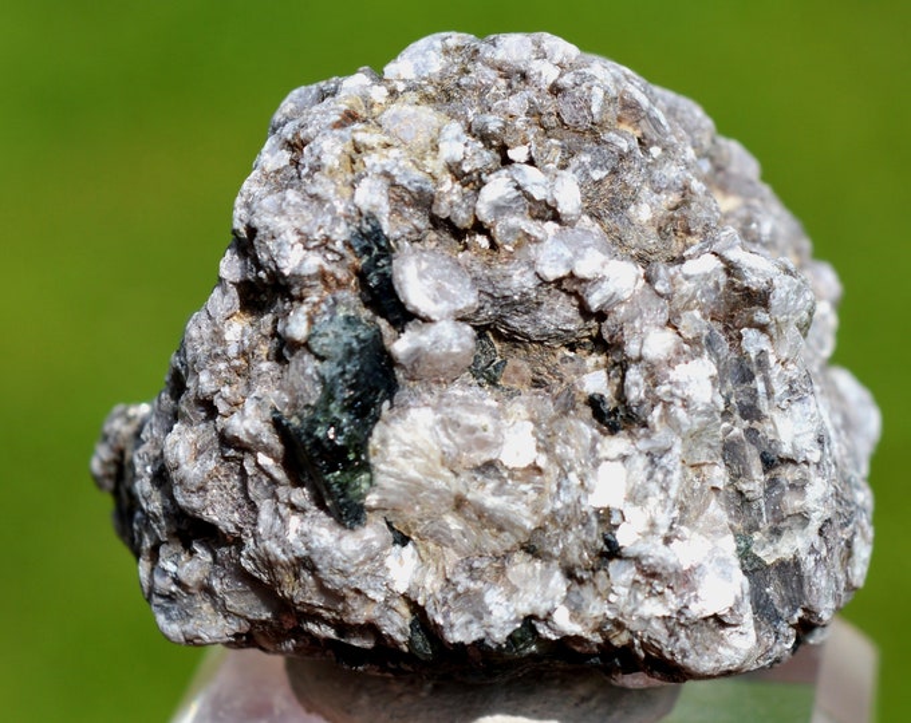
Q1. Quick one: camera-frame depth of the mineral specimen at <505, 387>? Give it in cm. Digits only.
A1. 13.4

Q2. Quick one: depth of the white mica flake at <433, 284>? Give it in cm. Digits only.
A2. 13.2

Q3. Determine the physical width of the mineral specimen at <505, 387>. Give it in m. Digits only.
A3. 0.051

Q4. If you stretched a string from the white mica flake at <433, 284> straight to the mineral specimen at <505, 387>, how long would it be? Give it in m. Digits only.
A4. 0.009

